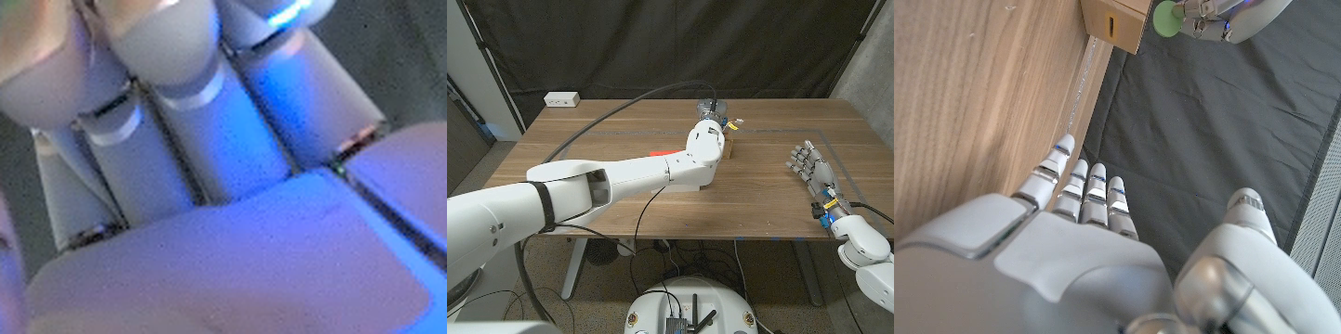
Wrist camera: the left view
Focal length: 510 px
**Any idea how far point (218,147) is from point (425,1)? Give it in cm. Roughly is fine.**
44cm.

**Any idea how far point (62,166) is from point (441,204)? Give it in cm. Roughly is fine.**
7cm.

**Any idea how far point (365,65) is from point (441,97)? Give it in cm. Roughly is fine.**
7cm.

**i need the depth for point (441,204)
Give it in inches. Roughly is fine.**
3in.

